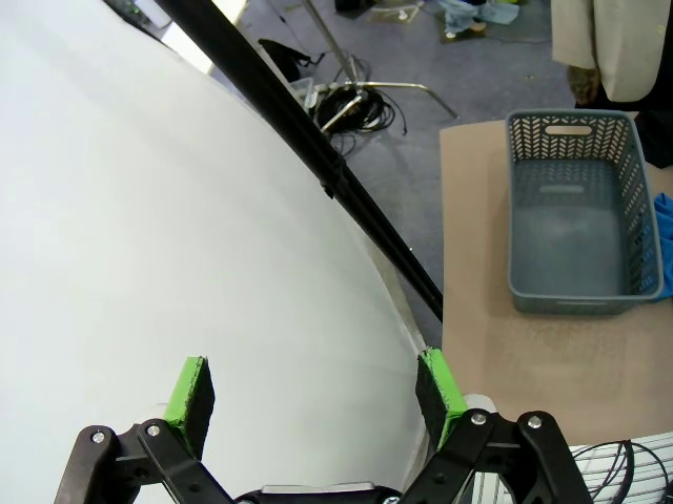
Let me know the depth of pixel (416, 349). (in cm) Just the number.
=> 143.3
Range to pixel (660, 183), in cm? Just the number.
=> 49.7
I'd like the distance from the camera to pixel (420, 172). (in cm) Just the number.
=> 175.0
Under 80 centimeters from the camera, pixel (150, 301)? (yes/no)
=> yes
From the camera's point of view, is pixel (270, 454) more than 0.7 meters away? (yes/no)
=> no
